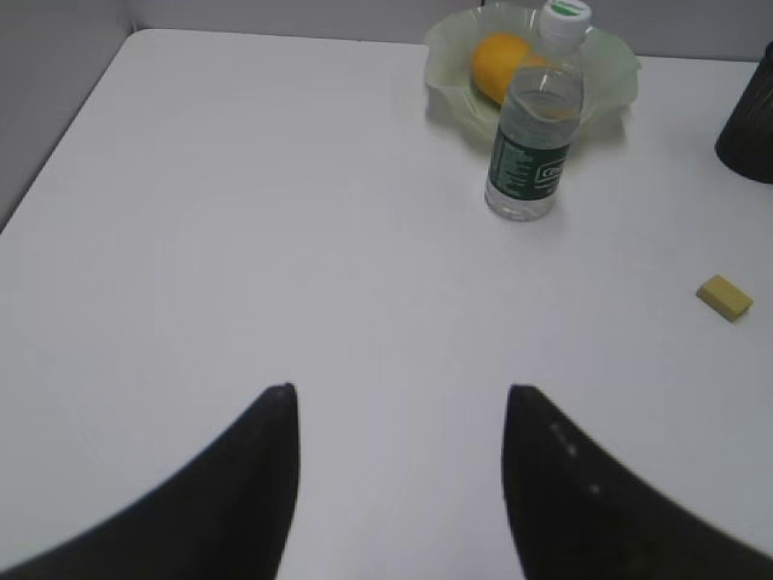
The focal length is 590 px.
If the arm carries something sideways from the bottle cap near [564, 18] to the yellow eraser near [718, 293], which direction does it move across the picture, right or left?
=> right
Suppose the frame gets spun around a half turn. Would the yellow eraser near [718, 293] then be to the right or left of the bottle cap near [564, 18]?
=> left
